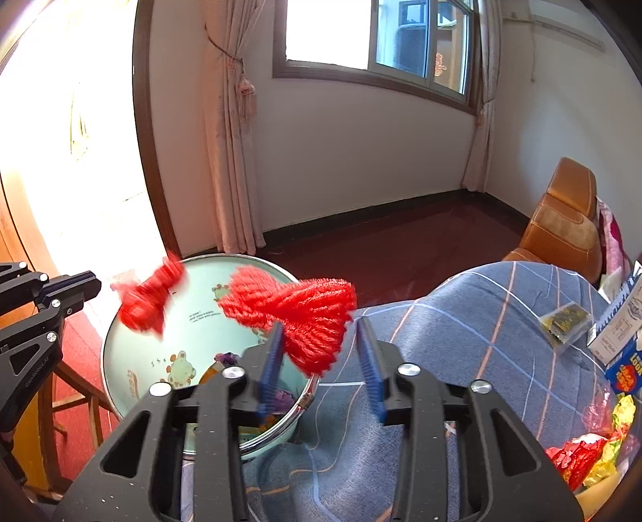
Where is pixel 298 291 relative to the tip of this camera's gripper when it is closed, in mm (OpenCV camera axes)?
(-11, -22, 1)

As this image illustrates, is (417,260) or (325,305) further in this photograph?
(417,260)

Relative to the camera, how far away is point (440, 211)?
1.855 m

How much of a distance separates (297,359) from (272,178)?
1.084m

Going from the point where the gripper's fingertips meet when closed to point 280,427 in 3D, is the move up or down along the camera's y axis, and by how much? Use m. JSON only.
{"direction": "down", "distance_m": 0.070}

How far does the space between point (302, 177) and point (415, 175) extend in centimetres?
91.5

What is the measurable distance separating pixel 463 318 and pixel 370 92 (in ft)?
4.220

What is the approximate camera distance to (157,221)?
0.881 meters

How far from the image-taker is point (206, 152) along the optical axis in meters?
0.819

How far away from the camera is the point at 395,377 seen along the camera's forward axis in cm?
7.5

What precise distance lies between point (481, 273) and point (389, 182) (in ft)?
4.589

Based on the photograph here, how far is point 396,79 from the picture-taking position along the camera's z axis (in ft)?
3.616

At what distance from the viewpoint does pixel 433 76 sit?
48.40 inches

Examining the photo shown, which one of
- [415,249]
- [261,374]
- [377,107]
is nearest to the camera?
[261,374]

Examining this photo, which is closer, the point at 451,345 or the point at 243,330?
the point at 451,345

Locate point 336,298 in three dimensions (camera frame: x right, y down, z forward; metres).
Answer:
(0.009, 0.017, 0.122)

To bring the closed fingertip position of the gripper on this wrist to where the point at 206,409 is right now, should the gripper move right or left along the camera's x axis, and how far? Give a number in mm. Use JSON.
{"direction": "left", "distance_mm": 33}

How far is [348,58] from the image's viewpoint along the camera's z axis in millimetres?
935

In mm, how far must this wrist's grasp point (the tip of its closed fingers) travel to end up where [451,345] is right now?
122

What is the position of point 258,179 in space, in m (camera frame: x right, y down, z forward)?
(-0.266, -0.377, 1.050)

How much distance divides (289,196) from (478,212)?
1.799 meters

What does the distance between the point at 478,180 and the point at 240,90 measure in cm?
218.5

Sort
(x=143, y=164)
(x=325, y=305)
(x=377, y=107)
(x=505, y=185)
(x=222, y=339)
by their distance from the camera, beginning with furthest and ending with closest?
1. (x=505, y=185)
2. (x=377, y=107)
3. (x=143, y=164)
4. (x=222, y=339)
5. (x=325, y=305)

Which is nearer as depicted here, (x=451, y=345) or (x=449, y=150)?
(x=451, y=345)

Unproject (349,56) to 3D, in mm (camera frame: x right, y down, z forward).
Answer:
(164, -1059, 934)

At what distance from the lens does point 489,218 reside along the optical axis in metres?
1.844

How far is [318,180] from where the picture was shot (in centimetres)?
122.6
